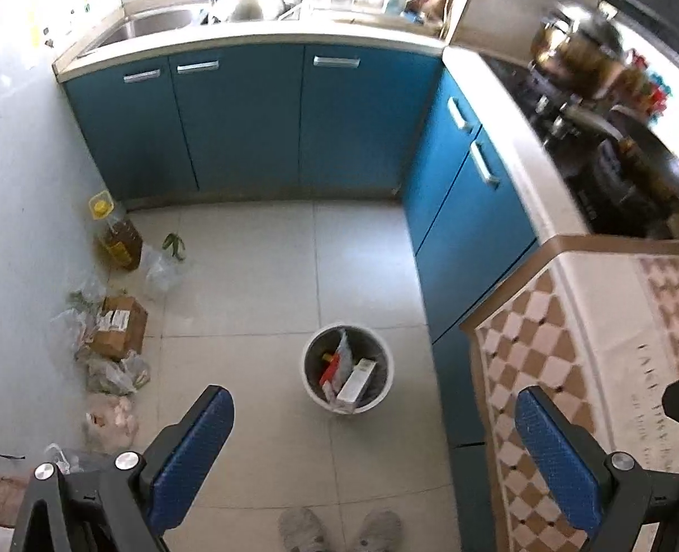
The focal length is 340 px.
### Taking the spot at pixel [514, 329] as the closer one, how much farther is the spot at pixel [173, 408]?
about 42.7 cm

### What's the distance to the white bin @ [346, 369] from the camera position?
about 88.4 cm

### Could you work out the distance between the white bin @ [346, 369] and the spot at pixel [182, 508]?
about 83.3 cm

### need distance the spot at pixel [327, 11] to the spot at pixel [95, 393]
about 141.4 cm

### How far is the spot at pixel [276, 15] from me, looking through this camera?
about 83.5 cm

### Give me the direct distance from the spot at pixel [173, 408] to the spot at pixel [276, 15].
about 131.4 cm

